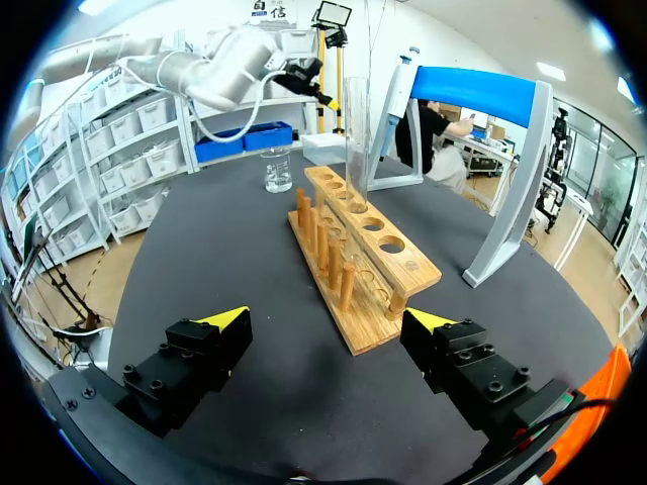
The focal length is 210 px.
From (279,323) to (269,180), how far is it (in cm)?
31.0

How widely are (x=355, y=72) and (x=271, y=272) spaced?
8.568 feet

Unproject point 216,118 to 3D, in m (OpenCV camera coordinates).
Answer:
(-1.153, -1.218, 1.757)

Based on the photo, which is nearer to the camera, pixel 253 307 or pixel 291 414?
pixel 291 414

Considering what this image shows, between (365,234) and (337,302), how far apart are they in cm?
7.6

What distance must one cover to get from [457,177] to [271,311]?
1891mm

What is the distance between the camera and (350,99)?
13.9cm

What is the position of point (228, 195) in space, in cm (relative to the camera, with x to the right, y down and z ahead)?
(-22.1, -9.0, 43.6)

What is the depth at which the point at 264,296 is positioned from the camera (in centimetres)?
22.7

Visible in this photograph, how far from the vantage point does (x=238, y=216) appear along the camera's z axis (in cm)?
36.3

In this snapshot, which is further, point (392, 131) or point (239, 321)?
point (392, 131)

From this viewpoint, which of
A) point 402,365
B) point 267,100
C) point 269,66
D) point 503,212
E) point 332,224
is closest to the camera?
point 402,365

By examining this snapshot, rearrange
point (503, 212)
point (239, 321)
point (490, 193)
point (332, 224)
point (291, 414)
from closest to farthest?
point (239, 321)
point (291, 414)
point (503, 212)
point (332, 224)
point (490, 193)

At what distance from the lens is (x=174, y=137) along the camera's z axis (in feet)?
4.946

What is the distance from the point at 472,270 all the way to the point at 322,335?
0.199m

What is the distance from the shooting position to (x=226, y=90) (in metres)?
0.274

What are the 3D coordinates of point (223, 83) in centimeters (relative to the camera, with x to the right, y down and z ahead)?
(-17.8, -26.1, 26.3)

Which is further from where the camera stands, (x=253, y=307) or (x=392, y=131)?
(x=392, y=131)

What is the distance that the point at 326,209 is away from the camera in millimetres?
343

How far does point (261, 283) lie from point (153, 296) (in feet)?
0.543

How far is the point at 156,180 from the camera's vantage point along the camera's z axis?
4.412 ft

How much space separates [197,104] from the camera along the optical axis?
4.093 feet

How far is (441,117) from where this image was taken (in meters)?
1.188
